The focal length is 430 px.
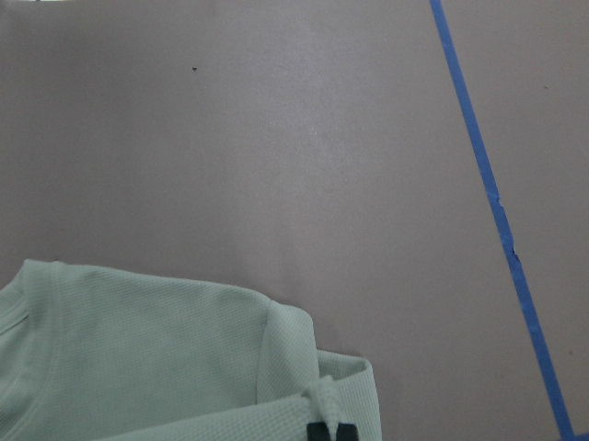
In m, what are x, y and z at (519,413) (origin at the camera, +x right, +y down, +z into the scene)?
(0.153, 0.133, 0.289)

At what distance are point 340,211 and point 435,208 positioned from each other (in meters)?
0.074

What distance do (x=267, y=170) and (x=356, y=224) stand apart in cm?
7.8

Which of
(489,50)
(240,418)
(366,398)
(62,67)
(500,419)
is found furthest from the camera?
(489,50)

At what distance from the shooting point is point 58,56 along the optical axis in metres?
0.334

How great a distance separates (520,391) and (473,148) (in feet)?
0.601

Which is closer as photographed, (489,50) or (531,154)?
(531,154)

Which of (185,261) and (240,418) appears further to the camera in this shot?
(185,261)

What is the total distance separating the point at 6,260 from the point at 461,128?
352 millimetres

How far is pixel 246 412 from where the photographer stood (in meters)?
0.193

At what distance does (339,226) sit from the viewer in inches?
12.39

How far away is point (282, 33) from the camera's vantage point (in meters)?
0.355

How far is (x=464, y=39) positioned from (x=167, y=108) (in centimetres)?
25.8

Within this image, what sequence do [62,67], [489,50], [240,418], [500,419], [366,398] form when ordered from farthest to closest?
[489,50] > [62,67] > [500,419] > [366,398] > [240,418]

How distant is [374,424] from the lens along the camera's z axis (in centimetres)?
26.2

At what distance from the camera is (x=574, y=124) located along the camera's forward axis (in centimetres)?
35.4

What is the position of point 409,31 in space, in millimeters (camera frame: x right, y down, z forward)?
(97, -161, 365)

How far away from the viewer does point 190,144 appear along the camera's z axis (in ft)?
1.059

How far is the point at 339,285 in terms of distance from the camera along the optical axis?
30.2 centimetres

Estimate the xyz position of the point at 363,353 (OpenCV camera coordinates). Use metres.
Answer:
(0.046, 0.092, 0.290)

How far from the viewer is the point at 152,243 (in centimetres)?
30.1

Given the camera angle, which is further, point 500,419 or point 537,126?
point 537,126

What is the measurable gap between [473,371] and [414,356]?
4.2 centimetres
